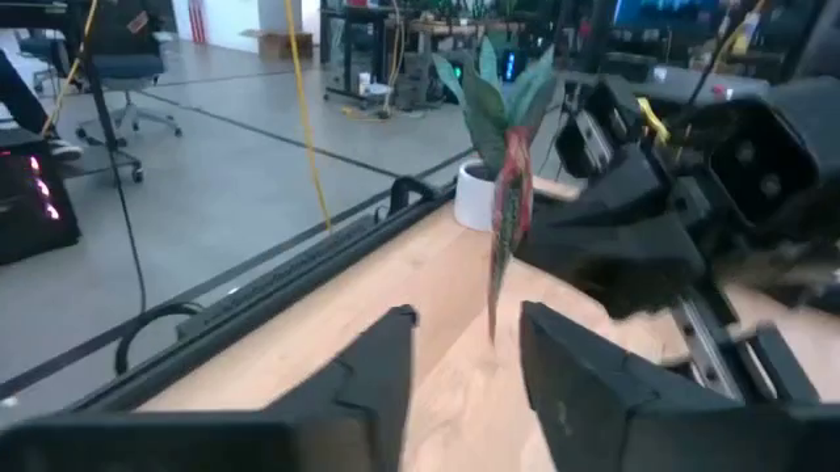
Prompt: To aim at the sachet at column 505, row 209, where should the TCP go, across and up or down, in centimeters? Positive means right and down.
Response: 1.9, -1.4

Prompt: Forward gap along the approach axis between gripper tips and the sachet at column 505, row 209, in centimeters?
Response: 5.0

